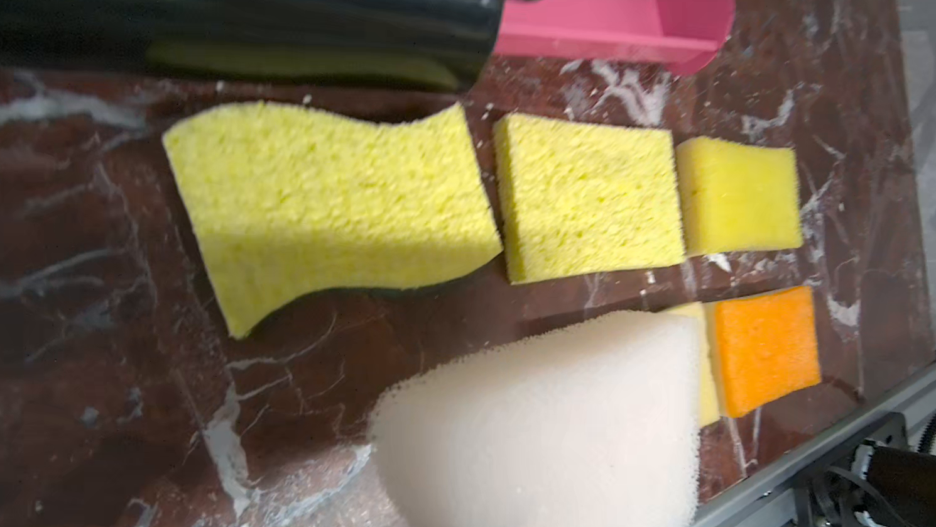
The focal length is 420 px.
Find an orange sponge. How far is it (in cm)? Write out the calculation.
Location: (764, 332)
Edge pixels: (756, 296), (775, 398)
Apparent size = √((775 - 756)² + (398 - 296)²) = 104 px
Physical size ≈ 6.9 cm
Distance from the camera = focal length × physical size / apparent size = 420 × 6.9 / 104 = 27.9 cm
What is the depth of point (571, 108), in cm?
24.5
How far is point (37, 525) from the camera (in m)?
0.13
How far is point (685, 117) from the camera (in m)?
0.29
